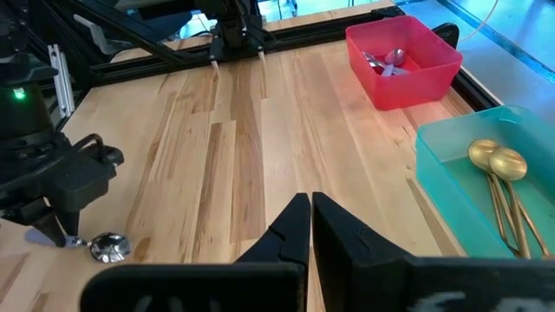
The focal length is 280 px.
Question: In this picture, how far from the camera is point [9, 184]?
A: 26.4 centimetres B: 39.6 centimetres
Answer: A

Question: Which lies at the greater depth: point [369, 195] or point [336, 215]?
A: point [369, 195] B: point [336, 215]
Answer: A

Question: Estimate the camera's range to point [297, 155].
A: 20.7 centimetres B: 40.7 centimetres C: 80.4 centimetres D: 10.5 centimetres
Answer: B

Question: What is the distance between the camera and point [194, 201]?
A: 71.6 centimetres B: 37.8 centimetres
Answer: B

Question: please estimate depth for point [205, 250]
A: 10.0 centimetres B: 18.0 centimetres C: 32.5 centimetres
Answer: C

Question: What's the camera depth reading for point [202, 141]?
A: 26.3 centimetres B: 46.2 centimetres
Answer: B

